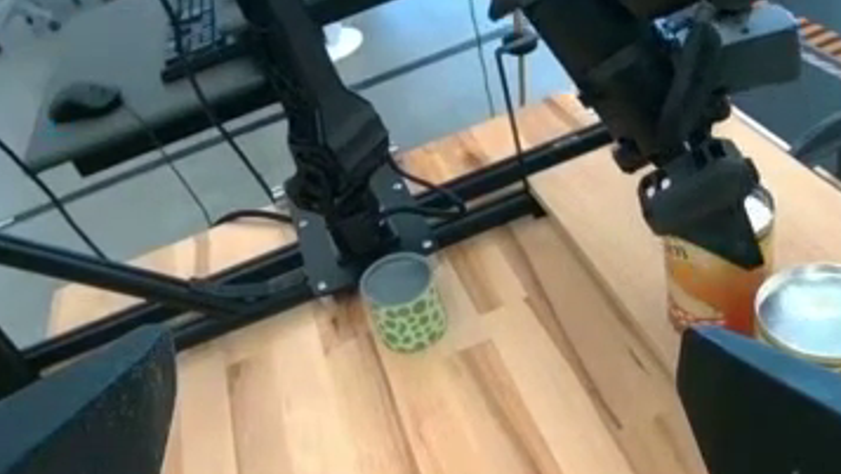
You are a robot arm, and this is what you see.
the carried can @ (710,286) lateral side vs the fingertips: Right.
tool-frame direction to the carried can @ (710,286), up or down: Down.
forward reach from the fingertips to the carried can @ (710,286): 34 cm.
